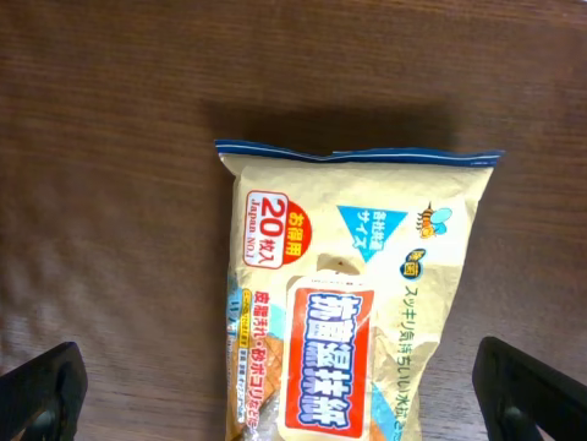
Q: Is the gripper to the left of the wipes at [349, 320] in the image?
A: yes
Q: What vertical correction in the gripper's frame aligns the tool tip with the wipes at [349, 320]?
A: down 0.064 meters
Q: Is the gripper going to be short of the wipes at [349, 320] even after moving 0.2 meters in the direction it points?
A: no
